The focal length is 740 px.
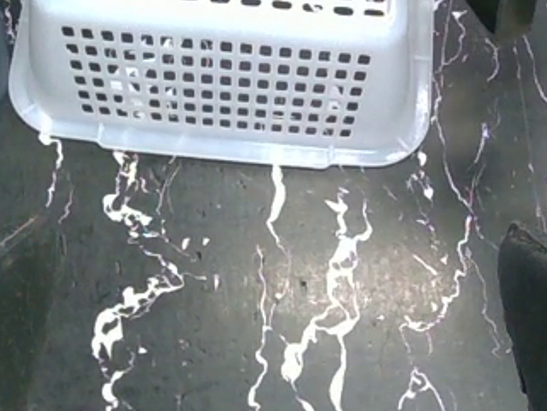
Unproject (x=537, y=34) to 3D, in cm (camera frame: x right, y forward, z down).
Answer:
(17.8, 48.3, -11.5)

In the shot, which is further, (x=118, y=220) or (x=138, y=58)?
(x=118, y=220)

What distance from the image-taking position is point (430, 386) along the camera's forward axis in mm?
427

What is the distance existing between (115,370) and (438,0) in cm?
31.1

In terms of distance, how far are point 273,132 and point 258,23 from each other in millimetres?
91

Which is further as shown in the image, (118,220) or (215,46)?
(118,220)

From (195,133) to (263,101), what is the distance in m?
0.06

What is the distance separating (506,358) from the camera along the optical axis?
1.419 feet

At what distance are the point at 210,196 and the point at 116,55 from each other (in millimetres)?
104

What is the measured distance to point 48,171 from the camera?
44.7 cm

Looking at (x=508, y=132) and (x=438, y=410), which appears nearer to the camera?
(x=438, y=410)

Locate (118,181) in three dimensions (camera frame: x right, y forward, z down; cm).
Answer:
(-9.3, 44.7, -1.5)

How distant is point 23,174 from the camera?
446mm

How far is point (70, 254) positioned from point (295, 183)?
139 millimetres

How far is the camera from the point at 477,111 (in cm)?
46.8

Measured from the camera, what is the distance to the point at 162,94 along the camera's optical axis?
0.42 metres

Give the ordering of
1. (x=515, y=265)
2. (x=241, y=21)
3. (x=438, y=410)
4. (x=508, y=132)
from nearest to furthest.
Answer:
(x=515, y=265) < (x=241, y=21) < (x=438, y=410) < (x=508, y=132)

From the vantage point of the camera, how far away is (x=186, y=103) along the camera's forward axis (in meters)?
0.42

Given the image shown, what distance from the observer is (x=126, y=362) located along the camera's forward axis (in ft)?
1.39

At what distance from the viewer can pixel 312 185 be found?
452 millimetres

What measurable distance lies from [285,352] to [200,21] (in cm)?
19.1

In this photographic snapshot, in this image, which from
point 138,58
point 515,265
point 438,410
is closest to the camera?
point 515,265

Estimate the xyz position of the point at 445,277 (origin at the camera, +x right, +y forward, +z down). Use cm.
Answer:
(10.3, 44.2, 4.2)
